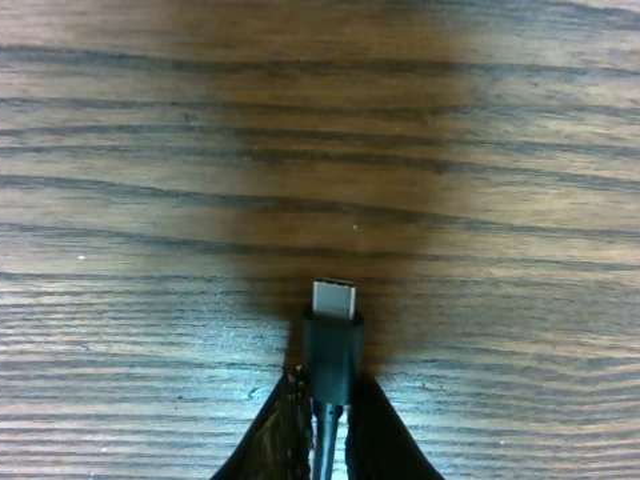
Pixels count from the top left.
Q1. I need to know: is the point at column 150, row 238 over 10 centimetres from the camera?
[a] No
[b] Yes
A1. [a]

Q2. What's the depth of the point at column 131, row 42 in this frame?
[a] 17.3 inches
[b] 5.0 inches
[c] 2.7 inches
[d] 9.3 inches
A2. [c]

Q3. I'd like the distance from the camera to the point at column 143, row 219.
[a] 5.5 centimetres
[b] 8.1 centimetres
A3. [b]

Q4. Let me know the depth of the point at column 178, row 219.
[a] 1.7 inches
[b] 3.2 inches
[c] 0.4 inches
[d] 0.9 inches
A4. [b]

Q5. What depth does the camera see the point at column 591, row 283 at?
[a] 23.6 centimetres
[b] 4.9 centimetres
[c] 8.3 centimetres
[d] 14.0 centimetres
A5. [c]

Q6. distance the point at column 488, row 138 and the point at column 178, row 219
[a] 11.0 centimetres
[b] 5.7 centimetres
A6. [b]

